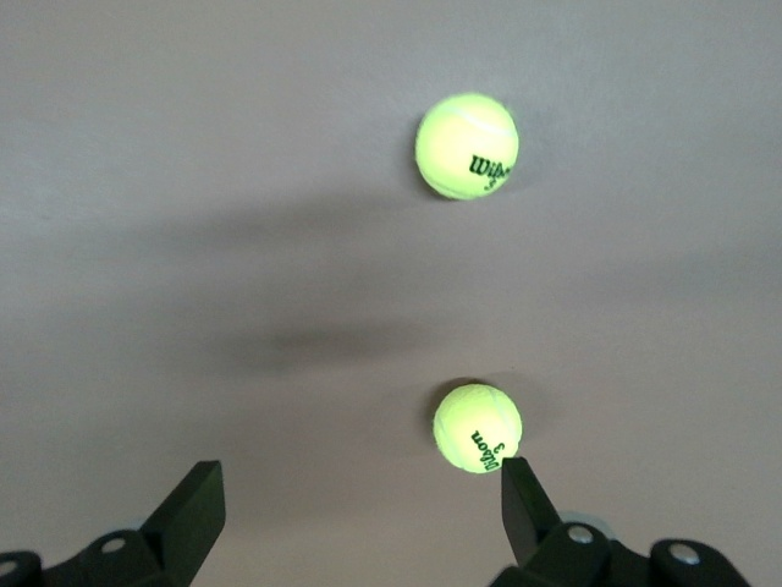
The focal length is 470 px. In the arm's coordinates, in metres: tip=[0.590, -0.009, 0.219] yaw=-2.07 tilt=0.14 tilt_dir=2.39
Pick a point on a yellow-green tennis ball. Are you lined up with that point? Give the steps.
Yellow-green tennis ball: at (479, 427)
Where the gripper would land: (387, 301)
Gap right in the picture: about 0.068 m
Gap up in the picture: about -0.081 m
Picture right, in the arm's axes = (cos(yaw), sin(yaw)) = (cos(-2.07), sin(-2.07)) = (-0.479, -0.878)
Picture up, in the arm's axes = (-sin(yaw), cos(yaw)) = (0.878, -0.479)
Move = gap right * picture right + gap up * picture up = 0.068 * (-0.479, -0.878) + (-0.081) * (0.878, -0.479) = (-0.104, -0.021) m
Target = tip + move = (0.590, -0.009) + (-0.104, -0.021) = (0.486, -0.030) m
Length of the move = sqrt((-0.104)^2 + (-0.021)^2) = 0.106 m
Lined up (within 0.02 m)? 0.106 >= 0.02, so no
